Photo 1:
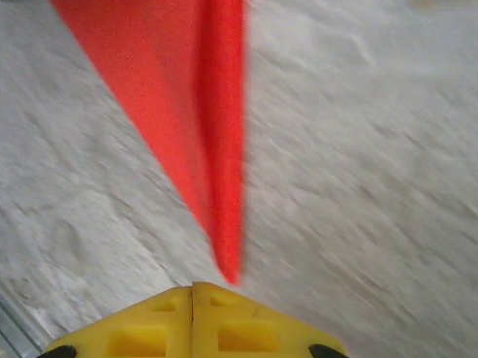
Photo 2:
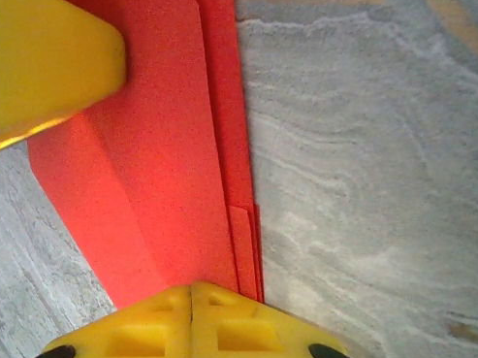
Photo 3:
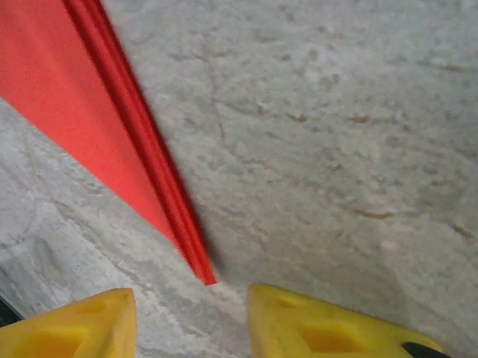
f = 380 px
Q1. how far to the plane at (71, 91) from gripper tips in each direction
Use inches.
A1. 1.5 inches to the left, 1.6 inches up, 1.8 inches forward

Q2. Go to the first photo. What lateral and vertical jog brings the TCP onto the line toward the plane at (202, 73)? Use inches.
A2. 0.1 inches to the right, 1.9 inches up

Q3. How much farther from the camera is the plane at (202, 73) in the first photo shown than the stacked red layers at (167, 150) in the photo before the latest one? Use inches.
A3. 0.8 inches

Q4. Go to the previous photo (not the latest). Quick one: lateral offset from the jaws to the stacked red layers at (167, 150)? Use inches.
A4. 0.2 inches to the left

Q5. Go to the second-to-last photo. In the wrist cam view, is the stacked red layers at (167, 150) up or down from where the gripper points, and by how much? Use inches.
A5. 1.4 inches up

